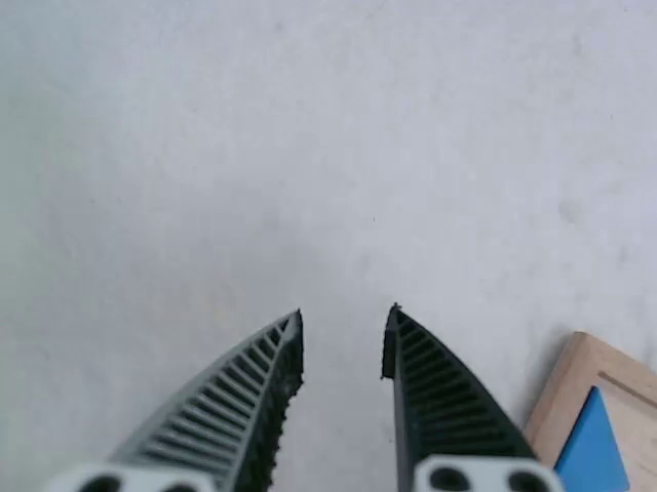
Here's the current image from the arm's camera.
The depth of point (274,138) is 15.8 cm.
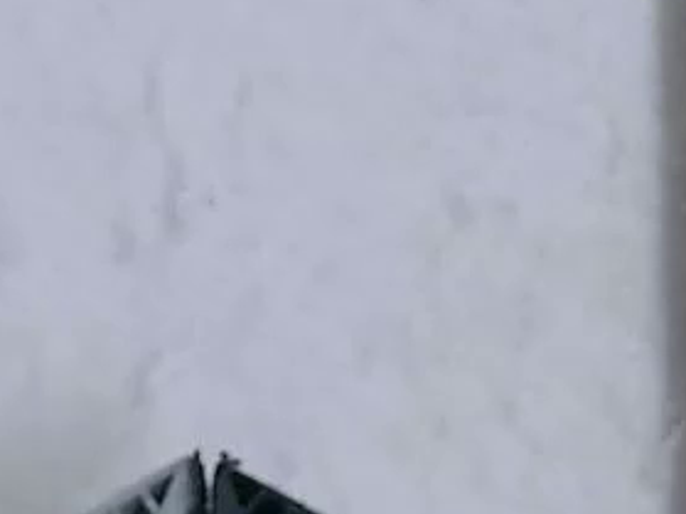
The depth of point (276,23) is 20.2 cm.
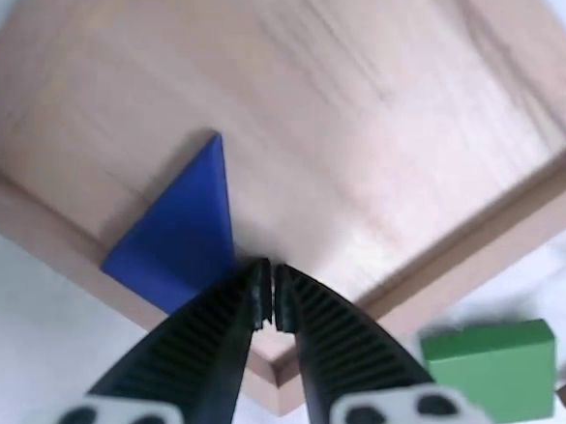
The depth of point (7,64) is 10.4 cm.
